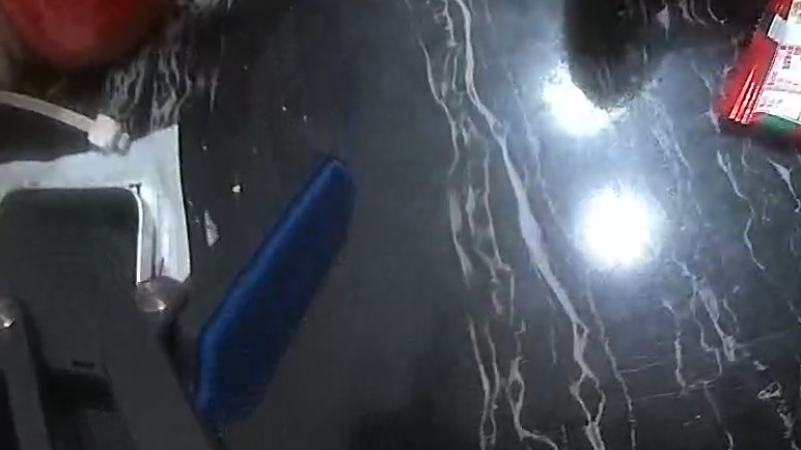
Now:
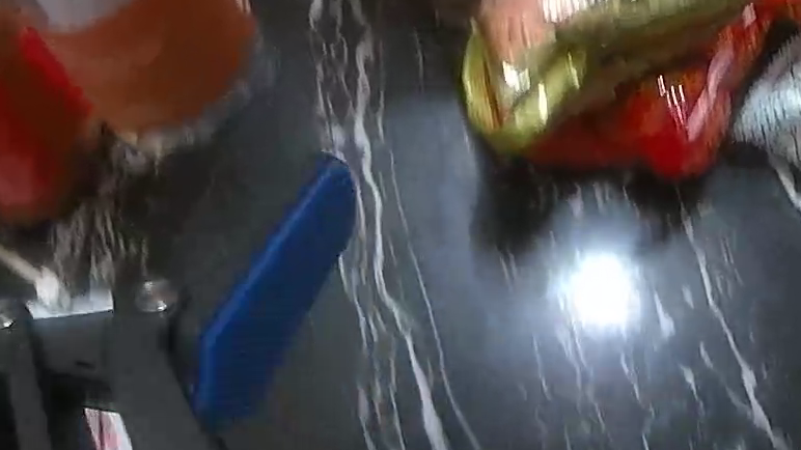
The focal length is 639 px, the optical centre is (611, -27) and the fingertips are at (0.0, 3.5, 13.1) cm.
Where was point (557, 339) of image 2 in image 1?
[653, 135]
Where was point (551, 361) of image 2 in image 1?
[648, 157]
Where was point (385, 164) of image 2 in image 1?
out of view
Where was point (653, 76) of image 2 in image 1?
out of view
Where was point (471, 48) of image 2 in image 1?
out of view
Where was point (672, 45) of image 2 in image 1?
out of view
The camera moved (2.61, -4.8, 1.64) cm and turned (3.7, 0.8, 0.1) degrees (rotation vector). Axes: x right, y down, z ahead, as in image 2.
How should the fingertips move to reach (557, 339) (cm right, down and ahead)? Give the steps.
In image 1: (653, 135)
Lens distortion: too large to triangulate
Depth ~ 16.7 cm
Right of the camera ~ -1.6 cm
Down from the camera ~ 10.9 cm
From the fingertips = (right, down, depth) - fingertips = (-1.6, 10.9, 16.7) - (0.0, 3.5, 13.1) = (-1.6, 7.4, 3.6) cm
Would closing now pinch that exact spot? no
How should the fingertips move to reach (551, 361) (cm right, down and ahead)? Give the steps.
In image 1: (648, 157)
Lens distortion: too large to triangulate
Depth ~ 16.2 cm
Right of the camera ~ -1.8 cm
Down from the camera ~ 11.4 cm
From the fingertips = (right, down, depth) - fingertips = (-1.8, 11.4, 16.2) - (0.0, 3.5, 13.1) = (-1.8, 7.9, 3.1) cm
Would closing now pinch that exact spot? no
